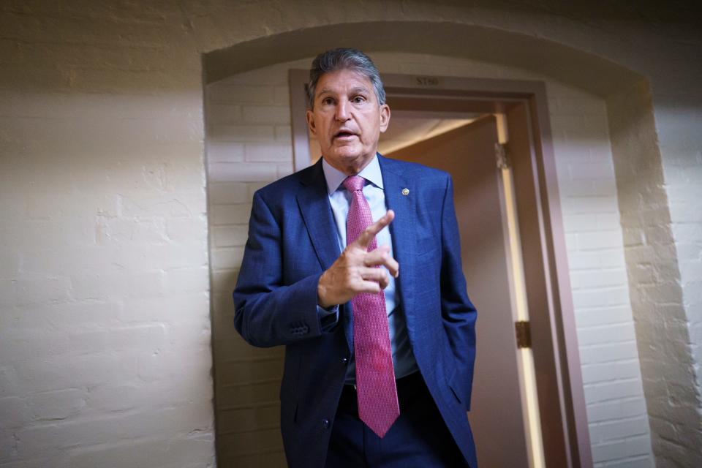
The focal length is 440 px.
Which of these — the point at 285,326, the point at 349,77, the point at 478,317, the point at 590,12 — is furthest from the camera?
the point at 478,317

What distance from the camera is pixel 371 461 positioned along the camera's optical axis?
128cm

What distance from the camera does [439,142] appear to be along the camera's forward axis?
2.86 m

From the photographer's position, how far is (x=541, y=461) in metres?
2.28

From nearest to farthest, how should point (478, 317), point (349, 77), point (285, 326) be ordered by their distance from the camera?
1. point (285, 326)
2. point (349, 77)
3. point (478, 317)

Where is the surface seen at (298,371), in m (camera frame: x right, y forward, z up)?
(-0.16, 1.36, -0.43)

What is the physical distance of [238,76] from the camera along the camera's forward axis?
1976 mm

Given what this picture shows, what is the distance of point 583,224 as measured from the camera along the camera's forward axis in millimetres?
2250

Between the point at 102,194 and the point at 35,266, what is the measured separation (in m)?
0.32

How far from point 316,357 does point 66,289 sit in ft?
2.93

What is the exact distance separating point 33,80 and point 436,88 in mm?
1674

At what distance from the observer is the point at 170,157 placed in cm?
159

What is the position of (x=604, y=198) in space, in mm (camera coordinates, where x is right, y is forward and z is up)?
(1335, 2293, 187)

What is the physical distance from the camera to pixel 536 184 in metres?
2.25

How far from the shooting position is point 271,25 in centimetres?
179

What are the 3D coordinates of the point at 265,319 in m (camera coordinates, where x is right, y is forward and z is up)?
(-0.24, 1.23, -0.24)

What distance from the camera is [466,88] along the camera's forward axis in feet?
7.16

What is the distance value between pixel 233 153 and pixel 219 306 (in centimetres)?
67

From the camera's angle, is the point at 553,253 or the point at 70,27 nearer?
the point at 70,27

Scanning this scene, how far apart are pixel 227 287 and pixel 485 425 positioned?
1.71 m

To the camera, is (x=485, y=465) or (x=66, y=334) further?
(x=485, y=465)

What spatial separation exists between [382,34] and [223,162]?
0.93 meters

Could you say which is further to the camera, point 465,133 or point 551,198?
point 465,133
